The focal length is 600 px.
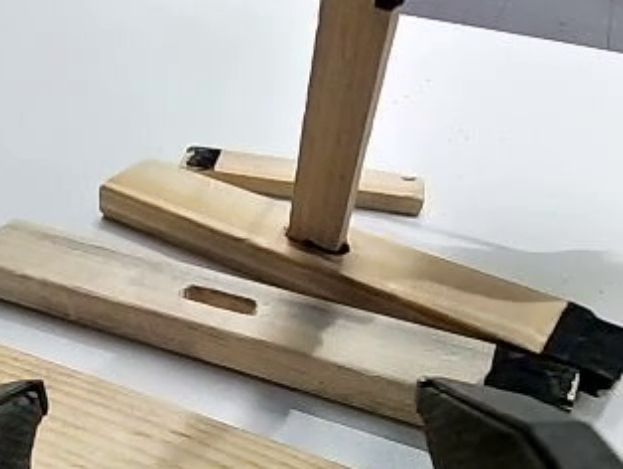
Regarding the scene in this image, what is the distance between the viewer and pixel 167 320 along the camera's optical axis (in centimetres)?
22.5

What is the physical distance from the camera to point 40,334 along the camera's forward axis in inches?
9.17

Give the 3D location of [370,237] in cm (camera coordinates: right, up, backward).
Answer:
(2.6, -0.2, -28.2)

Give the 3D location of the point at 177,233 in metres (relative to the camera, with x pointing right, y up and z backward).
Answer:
(-0.063, 0.001, -0.286)

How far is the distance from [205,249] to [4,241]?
0.089 meters

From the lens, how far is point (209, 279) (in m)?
0.242

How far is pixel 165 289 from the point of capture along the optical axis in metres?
0.235

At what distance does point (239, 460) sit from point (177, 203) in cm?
14.8

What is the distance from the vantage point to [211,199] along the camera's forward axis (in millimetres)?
293

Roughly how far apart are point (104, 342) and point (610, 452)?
20.4 centimetres

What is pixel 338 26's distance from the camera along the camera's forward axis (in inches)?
9.10

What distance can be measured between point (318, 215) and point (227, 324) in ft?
0.218

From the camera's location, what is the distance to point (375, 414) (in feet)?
0.740

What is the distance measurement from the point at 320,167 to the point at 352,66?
0.039m

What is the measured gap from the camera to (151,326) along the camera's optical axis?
0.748 ft

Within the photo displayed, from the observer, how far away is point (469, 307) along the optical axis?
252mm

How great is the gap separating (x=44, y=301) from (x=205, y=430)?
0.326ft

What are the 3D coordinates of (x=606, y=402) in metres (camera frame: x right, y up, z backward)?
(0.113, -0.066, -0.248)
